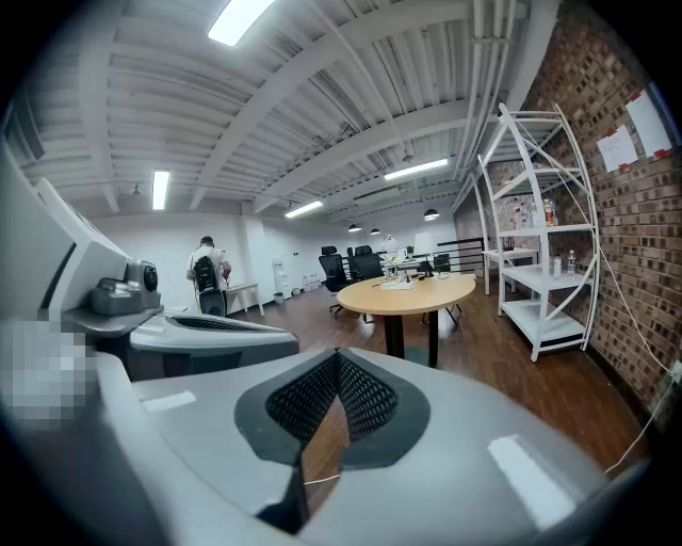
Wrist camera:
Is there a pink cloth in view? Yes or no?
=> no
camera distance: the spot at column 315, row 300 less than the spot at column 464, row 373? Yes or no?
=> no
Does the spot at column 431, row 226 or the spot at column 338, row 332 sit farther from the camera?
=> spot at column 431, row 226
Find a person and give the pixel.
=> column 208, row 280
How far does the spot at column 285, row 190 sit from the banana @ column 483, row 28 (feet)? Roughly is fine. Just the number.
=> not in this picture
